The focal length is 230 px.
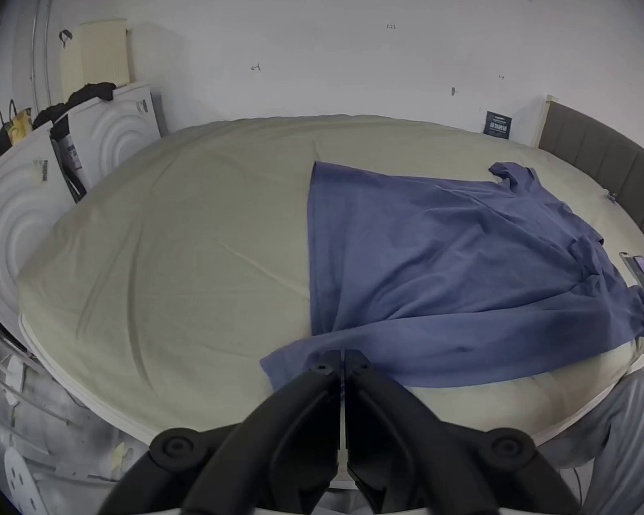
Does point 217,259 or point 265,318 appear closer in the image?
point 265,318

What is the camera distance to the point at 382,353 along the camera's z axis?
0.17m

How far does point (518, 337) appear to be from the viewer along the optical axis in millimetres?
163

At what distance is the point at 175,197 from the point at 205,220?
14.3cm

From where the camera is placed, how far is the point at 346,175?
387mm

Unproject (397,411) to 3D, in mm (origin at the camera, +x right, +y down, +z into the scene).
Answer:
(23, 49, 61)

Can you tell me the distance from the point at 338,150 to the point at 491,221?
388mm

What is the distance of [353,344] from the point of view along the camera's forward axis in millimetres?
176

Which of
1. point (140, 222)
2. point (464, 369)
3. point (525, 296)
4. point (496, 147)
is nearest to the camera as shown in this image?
point (464, 369)

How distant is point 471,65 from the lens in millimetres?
709

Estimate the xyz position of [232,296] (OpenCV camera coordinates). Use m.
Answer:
(-0.098, 0.043, 0.242)

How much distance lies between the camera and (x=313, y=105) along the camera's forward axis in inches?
38.91

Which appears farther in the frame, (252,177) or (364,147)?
(364,147)

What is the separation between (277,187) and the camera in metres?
0.41

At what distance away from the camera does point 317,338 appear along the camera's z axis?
18.4cm

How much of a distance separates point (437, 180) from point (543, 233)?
0.23m

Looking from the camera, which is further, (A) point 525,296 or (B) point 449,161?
(B) point 449,161

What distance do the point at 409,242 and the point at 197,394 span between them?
0.903ft

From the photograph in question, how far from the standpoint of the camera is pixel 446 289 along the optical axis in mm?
208

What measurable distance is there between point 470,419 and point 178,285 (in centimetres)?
33.6

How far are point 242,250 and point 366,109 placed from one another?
1.04m

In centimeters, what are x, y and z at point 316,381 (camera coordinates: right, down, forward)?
(-0.3, 4.7, 8.2)

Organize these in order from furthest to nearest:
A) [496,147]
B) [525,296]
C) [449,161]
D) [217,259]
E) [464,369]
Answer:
[496,147] > [449,161] > [217,259] > [525,296] > [464,369]
